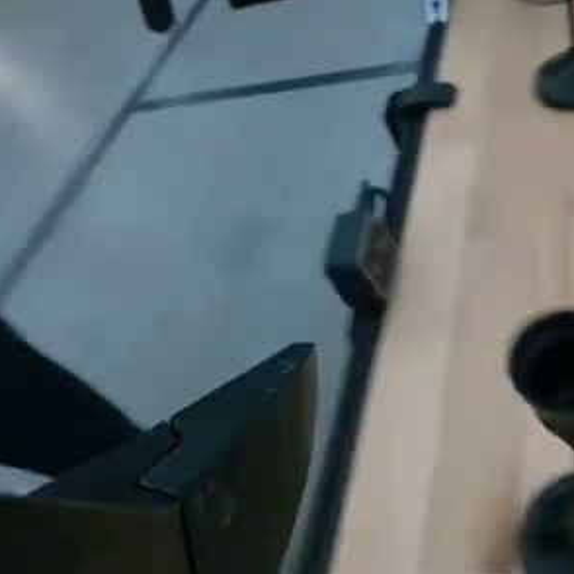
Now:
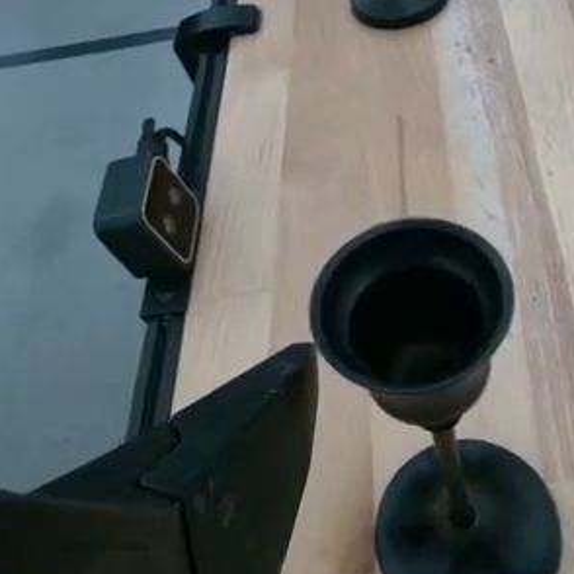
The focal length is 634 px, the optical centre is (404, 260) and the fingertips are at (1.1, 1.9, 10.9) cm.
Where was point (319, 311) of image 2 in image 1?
[511, 360]
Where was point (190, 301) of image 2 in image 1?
[381, 331]
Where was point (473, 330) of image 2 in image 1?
out of view
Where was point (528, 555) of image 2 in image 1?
out of view
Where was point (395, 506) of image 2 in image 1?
[538, 515]
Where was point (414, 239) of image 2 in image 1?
out of view
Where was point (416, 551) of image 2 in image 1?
[551, 552]
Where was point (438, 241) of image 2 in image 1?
out of view
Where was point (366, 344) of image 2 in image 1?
[538, 381]
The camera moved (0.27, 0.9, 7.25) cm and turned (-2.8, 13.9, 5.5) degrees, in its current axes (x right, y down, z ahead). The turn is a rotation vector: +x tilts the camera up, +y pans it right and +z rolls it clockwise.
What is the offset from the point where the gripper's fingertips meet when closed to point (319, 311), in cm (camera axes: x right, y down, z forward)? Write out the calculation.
In image 1: (511, 360)
Lens distortion: small
Corrected for the turn = (511, 360) rotated by (2.8, -13.9, -5.5) degrees = (364, 324)
Shift in x = 364 - 319 = 45 px
Pixels from centre = 364 - 404 = -40 px
Depth = (focal length * move right - pixels from centre * move ahead) / shift = (634 * 0.27 - (-40) * 7.25) / 45 = (171.18 - (-290)) / 45 = 461.18 / 45 = 10.2 cm
Right of the camera = (x - centre x) * depth / focal length = (319 - 404) * 10.2 / 634 = -1.4 cm
Down from the camera = (y - centre y) * depth / focal length = (311 - 260) * 10.2 / 634 = 0.8 cm
From the fingertips = (right, down, depth) - fingertips = (-1.4, 0.8, 10.2) - (1.1, 1.9, 10.9) = (-2.5, -1.1, -0.7) cm
Between the fingers? maybe
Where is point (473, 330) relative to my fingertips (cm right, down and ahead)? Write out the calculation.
In image 1: out of view, so can't triangulate
Depth ~ 11.3 cm
Right of the camera = (x - centre x) * depth / focal length = (473 - 404) * 11.3 / 634 = 1.2 cm
Down from the camera = (y - centre y) * depth / focal length = (330 - 260) * 11.3 / 634 = 1.2 cm
From the fingertips = (right, down, depth) - fingertips = (1.2, 1.2, 11.3) - (1.1, 1.9, 10.9) = (0.1, -0.7, 0.4) cm
Between the fingers? maybe
